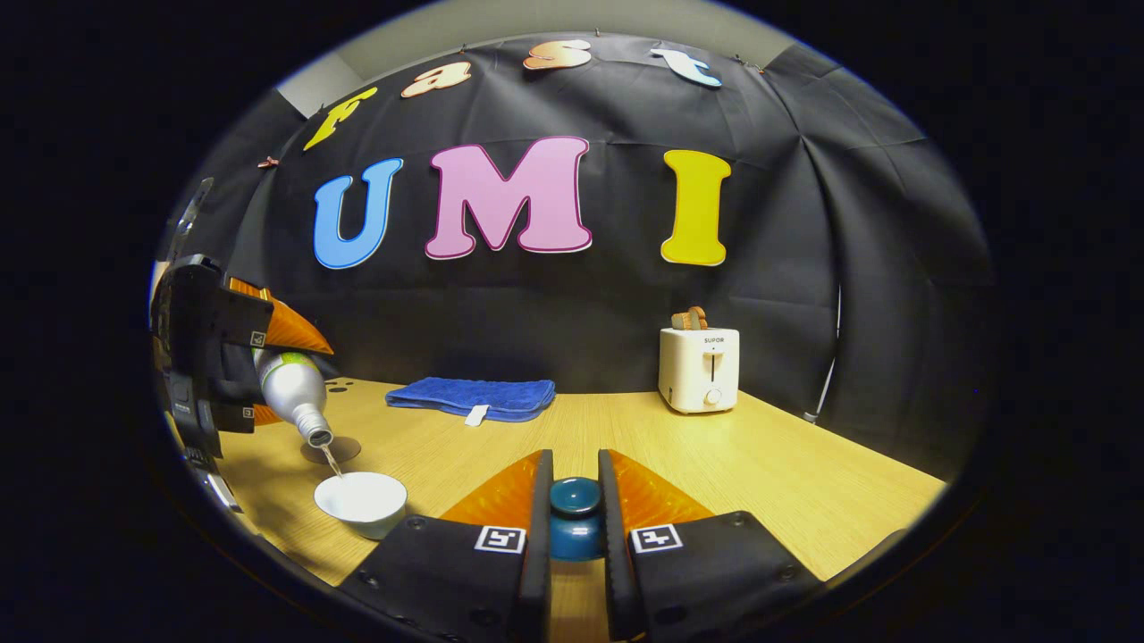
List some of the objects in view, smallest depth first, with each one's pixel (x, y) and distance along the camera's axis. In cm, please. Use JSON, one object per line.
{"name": "white toaster", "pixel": [698, 370], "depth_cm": 45.6}
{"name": "blue towel", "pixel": [507, 401], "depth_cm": 53.4}
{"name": "pink letter M", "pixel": [545, 177], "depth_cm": 53.4}

